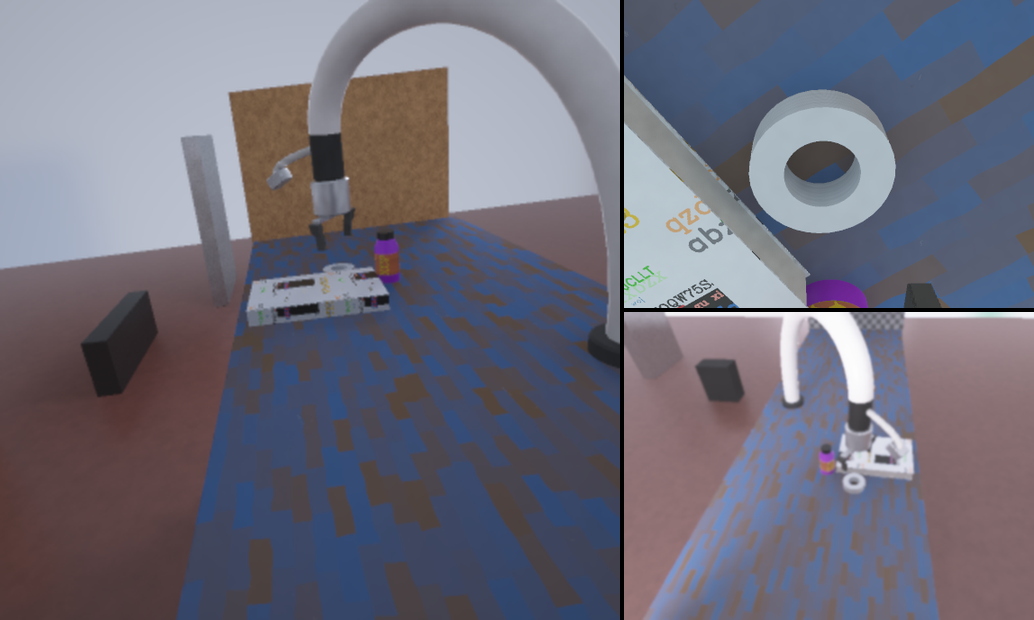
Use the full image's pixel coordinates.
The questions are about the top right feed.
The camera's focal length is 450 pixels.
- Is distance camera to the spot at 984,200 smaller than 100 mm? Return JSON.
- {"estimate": false}
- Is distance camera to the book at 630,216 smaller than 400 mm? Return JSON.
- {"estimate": true}
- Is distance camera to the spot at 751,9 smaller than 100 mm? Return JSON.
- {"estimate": false}
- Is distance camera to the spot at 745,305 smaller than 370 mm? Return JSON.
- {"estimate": true}
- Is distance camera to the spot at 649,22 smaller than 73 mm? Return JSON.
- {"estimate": false}
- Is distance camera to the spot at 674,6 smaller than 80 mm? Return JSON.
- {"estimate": false}
